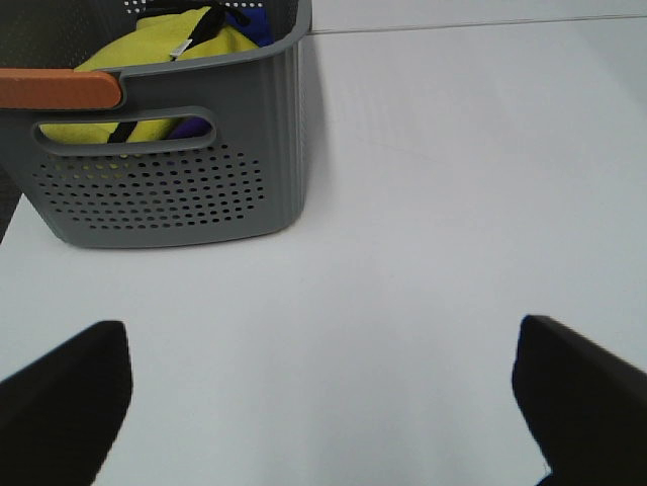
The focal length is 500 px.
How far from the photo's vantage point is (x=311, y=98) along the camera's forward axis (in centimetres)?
56.1

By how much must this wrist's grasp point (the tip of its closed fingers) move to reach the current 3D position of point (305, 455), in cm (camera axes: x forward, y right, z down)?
(20.4, -1.0, 11.9)

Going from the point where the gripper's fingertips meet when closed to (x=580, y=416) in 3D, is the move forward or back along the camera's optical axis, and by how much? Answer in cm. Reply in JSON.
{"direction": "back", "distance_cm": 2.5}

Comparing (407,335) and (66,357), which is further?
(407,335)

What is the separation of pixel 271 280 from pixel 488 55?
398mm

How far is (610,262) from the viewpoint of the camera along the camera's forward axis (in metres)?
0.411

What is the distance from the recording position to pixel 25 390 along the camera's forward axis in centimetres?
8.6

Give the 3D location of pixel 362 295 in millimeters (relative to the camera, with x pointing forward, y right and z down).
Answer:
(397, 32, 59)

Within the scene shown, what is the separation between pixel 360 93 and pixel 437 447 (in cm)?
37.5

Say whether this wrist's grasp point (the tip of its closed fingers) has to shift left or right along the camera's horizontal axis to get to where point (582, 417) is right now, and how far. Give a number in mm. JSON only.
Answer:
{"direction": "right", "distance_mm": 49}

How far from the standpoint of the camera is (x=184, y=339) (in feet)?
1.238

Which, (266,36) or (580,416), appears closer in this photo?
(580,416)

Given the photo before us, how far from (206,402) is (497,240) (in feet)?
0.874

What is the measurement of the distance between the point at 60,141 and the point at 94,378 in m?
0.276

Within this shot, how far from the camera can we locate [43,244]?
1.438ft

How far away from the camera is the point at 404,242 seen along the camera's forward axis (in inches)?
16.87

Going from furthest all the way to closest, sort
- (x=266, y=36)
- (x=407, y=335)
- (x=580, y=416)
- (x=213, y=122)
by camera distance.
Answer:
(x=266, y=36), (x=407, y=335), (x=213, y=122), (x=580, y=416)

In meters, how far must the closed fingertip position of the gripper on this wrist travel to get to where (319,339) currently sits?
0.260

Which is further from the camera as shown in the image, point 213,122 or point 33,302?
point 33,302

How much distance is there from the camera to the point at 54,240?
0.442 meters

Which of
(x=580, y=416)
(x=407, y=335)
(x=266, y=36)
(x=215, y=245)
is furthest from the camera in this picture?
(x=266, y=36)

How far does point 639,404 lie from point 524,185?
1.366 ft

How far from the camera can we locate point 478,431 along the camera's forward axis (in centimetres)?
33.1

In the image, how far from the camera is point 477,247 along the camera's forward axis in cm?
42.2

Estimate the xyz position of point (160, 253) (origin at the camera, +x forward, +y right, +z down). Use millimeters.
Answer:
(428, -138, 28)

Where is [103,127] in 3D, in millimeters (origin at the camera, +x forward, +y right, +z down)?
(333, -144, -62)

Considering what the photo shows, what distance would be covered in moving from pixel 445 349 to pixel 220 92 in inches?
9.35
